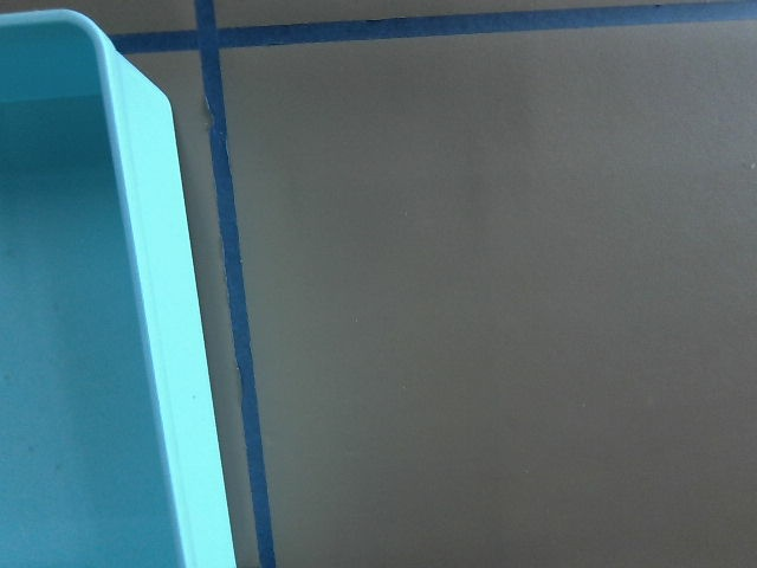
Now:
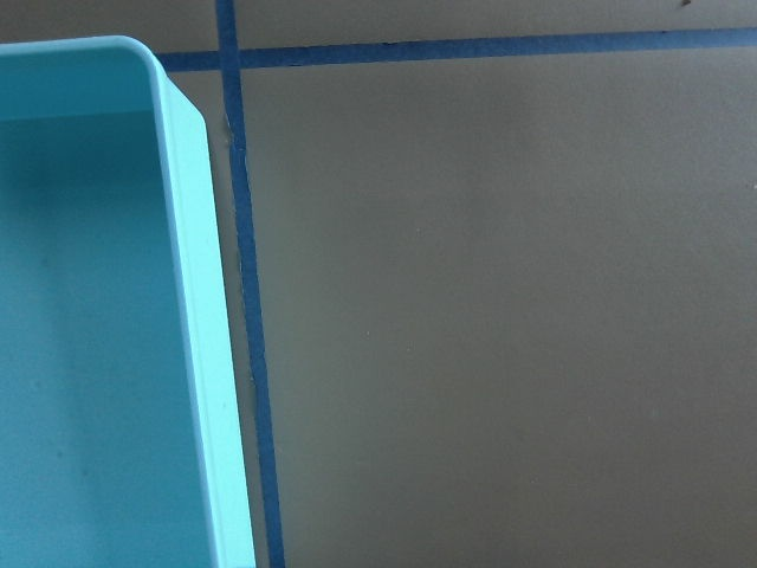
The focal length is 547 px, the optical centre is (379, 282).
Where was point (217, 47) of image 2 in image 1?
[194, 26]
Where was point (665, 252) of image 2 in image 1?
[660, 234]
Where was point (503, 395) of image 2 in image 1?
[495, 383]
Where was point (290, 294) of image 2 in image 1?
[275, 281]
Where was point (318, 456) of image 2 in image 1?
[307, 447]
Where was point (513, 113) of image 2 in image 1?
[503, 91]
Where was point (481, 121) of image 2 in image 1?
[470, 100]
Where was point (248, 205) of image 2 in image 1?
[230, 190]
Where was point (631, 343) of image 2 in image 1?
[625, 328]
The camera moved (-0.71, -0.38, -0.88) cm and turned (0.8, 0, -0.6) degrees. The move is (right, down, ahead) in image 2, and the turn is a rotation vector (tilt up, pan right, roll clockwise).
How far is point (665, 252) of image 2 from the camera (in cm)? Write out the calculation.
Match in image 1: (660, 234)
Lens distortion: small
Corrected for the turn = (660, 234) rotated by (-0.8, 0, 0.6) degrees = (660, 245)
Parallax in y = 245 - 252 = -7 px, too small to triangulate
Depth ~ 33.4 cm
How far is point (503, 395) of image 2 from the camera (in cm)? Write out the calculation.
Match in image 1: (495, 383)
Lens distortion: small
Corrected for the turn = (495, 383) rotated by (-0.8, 0, 0.6) degrees = (494, 392)
Parallax in x = 494 - 503 = -9 px, too small to triangulate
Depth ~ 34.3 cm
